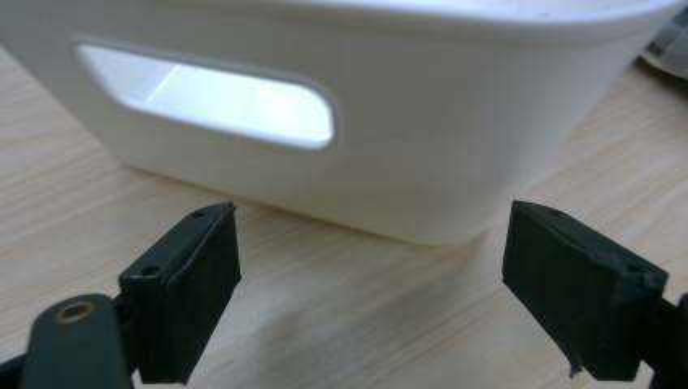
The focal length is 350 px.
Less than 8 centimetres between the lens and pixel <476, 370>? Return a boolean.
False
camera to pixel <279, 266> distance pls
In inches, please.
5.4
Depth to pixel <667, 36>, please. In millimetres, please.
173
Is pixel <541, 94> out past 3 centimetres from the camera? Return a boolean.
True
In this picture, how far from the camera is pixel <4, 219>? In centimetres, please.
15.2
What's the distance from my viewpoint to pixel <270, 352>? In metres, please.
0.120
